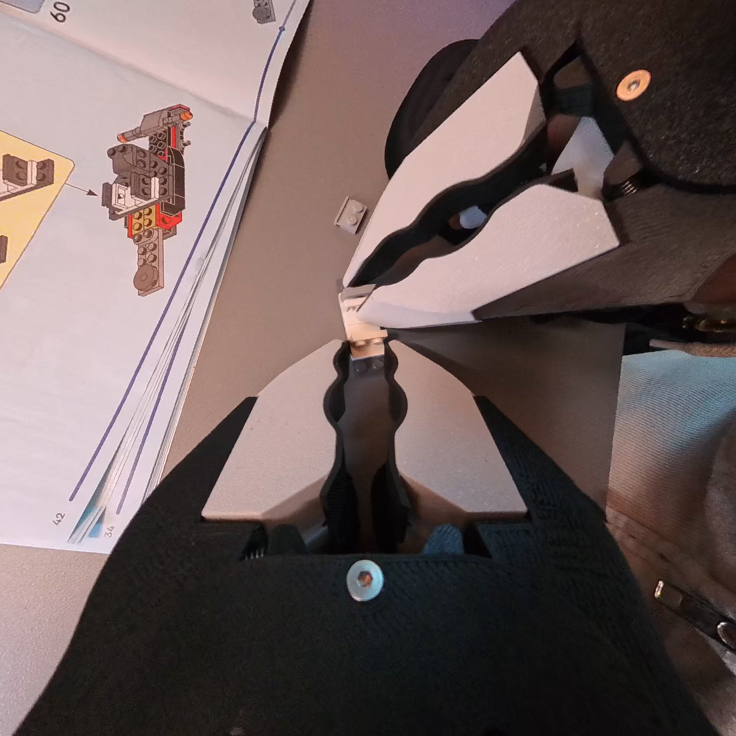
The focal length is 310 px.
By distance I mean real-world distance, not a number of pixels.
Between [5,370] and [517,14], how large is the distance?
20.6cm

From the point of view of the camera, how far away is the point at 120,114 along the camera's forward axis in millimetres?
139

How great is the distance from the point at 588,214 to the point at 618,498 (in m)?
0.153

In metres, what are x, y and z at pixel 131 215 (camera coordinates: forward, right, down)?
(0.133, -0.102, -0.066)

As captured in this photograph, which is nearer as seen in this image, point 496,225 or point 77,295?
point 496,225

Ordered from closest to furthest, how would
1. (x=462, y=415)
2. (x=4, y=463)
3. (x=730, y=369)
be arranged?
(x=462, y=415) < (x=4, y=463) < (x=730, y=369)

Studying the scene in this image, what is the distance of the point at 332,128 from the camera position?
0.540ft

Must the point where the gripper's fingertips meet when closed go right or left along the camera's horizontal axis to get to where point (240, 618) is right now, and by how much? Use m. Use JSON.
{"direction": "left", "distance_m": 0.018}

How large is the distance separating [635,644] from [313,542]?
9.9cm

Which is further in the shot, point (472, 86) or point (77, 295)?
point (77, 295)

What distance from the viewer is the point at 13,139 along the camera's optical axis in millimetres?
126

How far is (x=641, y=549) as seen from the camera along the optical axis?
0.149 m

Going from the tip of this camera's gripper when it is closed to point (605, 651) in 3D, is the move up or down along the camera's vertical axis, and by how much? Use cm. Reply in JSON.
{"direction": "down", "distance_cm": 4.8}

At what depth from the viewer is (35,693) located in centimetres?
10.1

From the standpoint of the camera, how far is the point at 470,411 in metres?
0.089

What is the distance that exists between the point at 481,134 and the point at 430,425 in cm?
9.1

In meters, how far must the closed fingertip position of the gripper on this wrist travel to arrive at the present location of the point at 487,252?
0.066

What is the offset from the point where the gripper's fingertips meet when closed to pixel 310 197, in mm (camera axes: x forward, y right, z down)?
(12, -28, -76)

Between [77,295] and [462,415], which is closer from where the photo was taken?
[462,415]

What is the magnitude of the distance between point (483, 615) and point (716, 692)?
163 millimetres

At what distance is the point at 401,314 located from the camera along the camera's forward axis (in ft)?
0.396

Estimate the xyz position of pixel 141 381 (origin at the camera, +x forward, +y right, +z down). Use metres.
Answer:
(0.124, -0.091, 0.006)

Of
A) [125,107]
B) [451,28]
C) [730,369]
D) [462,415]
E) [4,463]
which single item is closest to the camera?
[462,415]

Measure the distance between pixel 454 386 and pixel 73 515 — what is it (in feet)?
0.467

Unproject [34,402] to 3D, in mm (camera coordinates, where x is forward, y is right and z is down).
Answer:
(114, -123, 13)

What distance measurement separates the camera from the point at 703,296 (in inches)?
4.18

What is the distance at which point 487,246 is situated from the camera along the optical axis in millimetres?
98
